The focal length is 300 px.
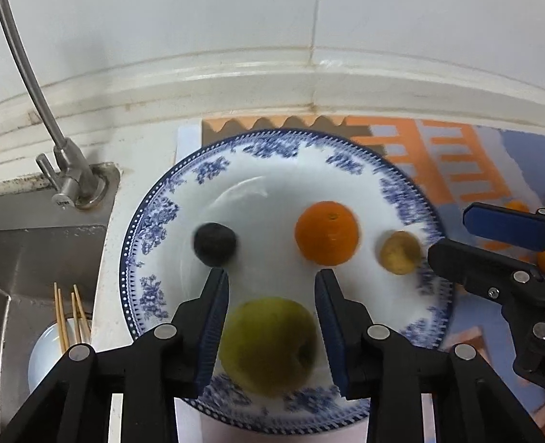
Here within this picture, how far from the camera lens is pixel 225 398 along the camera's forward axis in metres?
0.131

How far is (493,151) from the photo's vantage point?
10.24 inches

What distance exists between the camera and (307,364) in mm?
124

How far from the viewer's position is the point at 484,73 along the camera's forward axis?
0.262 meters

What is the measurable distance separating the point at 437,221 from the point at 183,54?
256 millimetres

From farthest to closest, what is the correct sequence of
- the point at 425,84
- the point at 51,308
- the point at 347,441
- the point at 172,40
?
1. the point at 425,84
2. the point at 172,40
3. the point at 51,308
4. the point at 347,441

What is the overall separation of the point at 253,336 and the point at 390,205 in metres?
0.142

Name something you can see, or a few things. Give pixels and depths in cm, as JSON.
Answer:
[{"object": "small white bowl", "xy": [51, 356], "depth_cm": 15.1}, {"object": "curved steel faucet", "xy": [34, 86], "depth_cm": 13.8}]

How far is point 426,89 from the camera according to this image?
0.269 metres

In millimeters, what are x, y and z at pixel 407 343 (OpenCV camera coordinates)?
(38, 35, 73)

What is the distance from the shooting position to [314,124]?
0.844ft

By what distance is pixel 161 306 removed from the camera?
0.159 metres

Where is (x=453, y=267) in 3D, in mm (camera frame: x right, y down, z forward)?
(80, 21, 112)

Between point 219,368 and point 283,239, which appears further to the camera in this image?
point 283,239

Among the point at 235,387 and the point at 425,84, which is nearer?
the point at 235,387

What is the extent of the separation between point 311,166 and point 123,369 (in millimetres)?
194

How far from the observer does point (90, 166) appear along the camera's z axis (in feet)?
0.787

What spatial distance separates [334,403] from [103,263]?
172 mm
